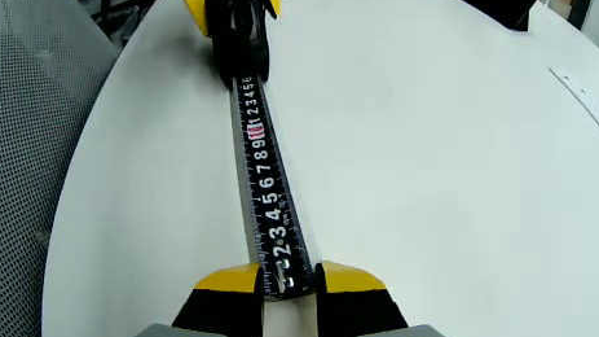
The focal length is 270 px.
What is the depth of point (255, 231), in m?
0.127
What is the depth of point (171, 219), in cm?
14.7
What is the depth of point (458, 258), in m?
0.118
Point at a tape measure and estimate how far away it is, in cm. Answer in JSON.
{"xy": [281, 257], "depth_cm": 11.5}
